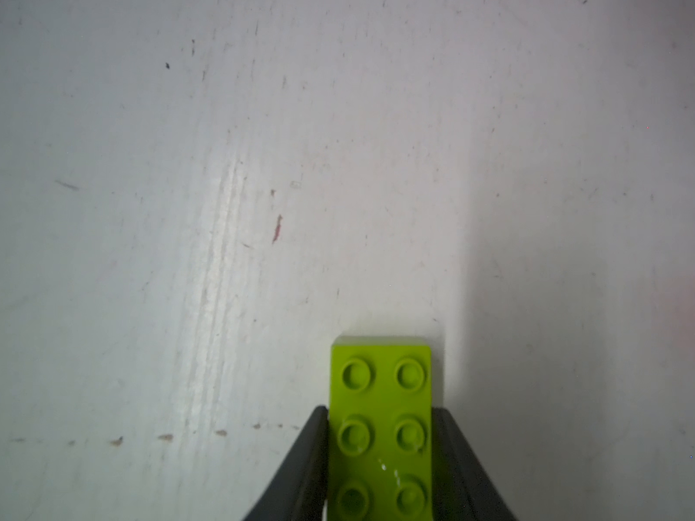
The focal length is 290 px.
1. The spot at column 51, row 62 farther than the oblong lime-green studded brick seen at column 380, row 374 by? Answer in a sentence.
The spot at column 51, row 62 is more remote from the camera than the oblong lime-green studded brick seen at column 380, row 374 by 1.3in.
2. What distance separates the spot at column 213, row 476 from the camera? Answer in a sentence.
The picture puts the spot at column 213, row 476 at a depth of 4.2in.
3. dist the spot at column 456, row 256 to the oblong lime-green studded brick seen at column 380, row 374? Answer in a sentence.
The actual distance between the spot at column 456, row 256 and the oblong lime-green studded brick seen at column 380, row 374 is close to 2.1in.
4. Checking: how far is the spot at column 191, row 106 from the spot at column 312, row 212? Answer in a sentence.
The Euclidean distance from the spot at column 191, row 106 to the spot at column 312, row 212 measures 2.4in.
